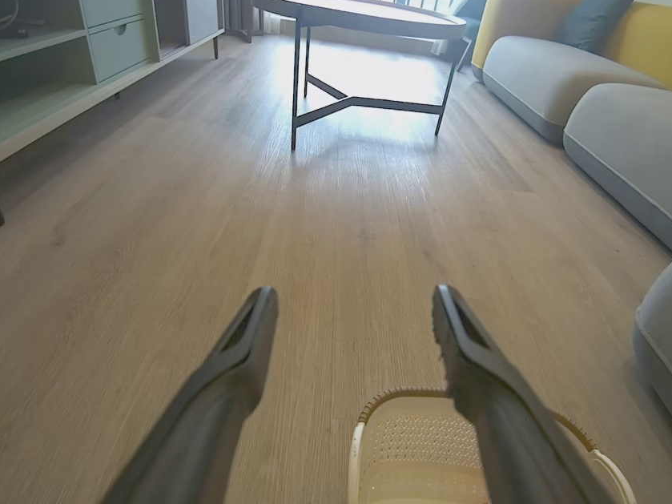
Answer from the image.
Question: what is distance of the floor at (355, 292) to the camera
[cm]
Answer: 86.4 centimetres

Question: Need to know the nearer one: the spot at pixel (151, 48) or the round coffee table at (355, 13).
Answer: the round coffee table at (355, 13)

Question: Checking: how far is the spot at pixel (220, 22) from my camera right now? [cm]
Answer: 221.5 centimetres

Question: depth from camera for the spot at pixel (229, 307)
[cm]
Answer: 80.4 centimetres

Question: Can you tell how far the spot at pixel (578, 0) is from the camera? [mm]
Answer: 2297 millimetres

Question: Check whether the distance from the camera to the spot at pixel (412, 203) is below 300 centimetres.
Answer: yes

